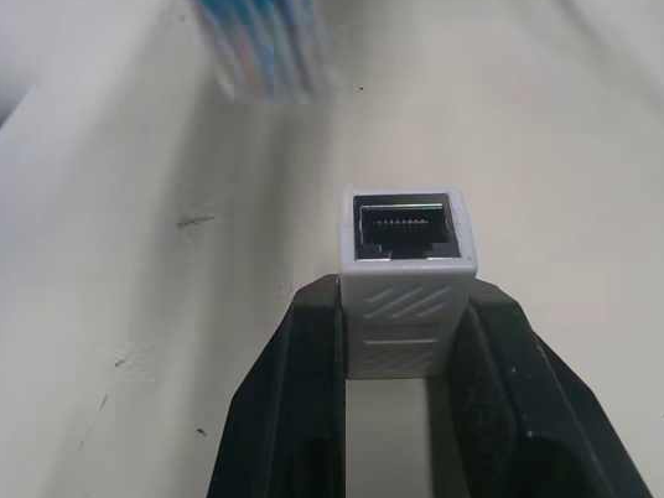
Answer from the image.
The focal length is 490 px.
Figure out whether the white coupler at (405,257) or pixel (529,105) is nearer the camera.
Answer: The white coupler at (405,257) is nearer.
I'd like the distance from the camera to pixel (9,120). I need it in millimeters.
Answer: 158 mm or so.
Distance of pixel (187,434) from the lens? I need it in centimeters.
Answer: 9 cm.
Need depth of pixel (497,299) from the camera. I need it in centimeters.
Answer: Its depth is about 8 cm.
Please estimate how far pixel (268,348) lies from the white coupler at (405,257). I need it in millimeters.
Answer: Approximately 25 mm.
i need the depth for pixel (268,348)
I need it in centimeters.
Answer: I'd say 7 cm.
